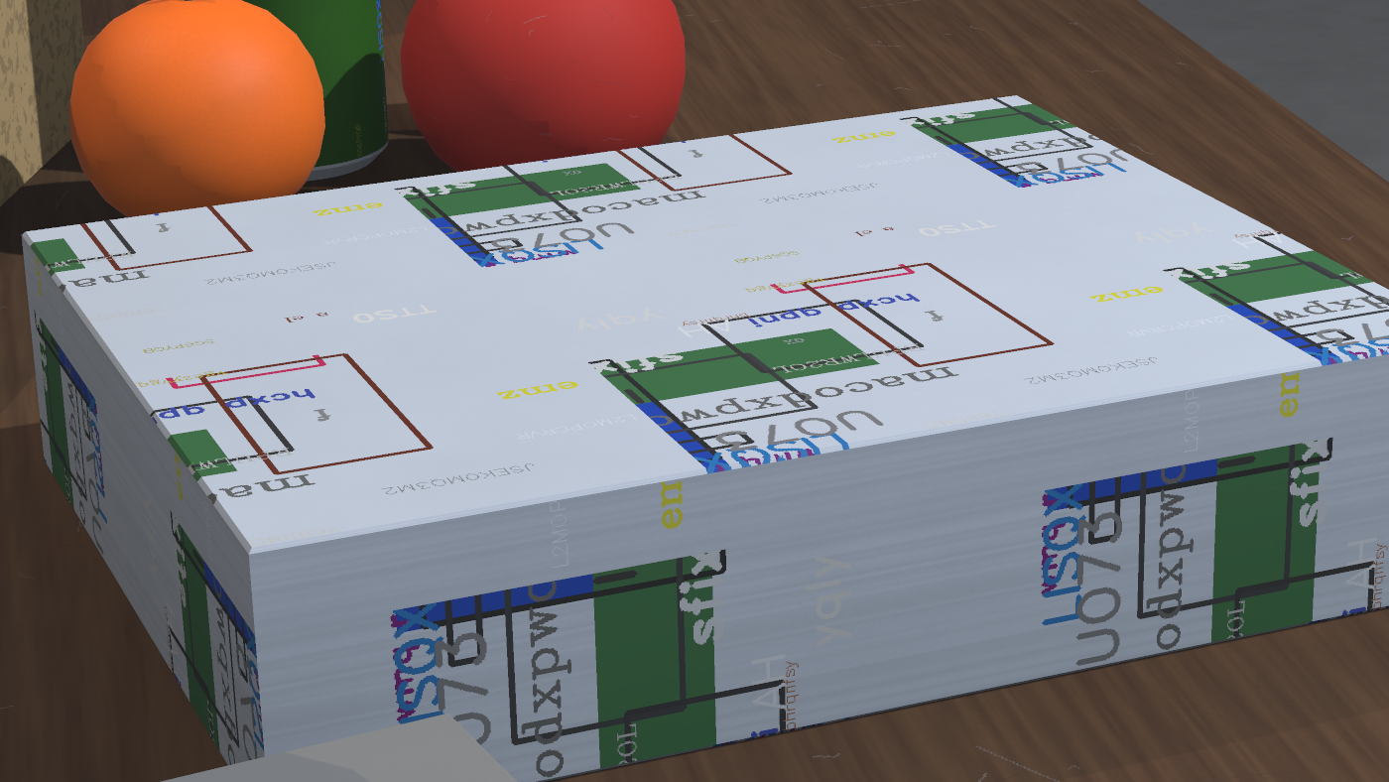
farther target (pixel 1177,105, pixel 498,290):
pixel 1177,105
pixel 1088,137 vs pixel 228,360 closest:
pixel 228,360
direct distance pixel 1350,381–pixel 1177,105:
14.3 inches
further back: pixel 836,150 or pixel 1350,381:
pixel 836,150
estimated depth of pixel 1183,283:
25.6 inches
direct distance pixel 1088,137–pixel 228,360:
8.8 inches
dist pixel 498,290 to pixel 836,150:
4.6 inches
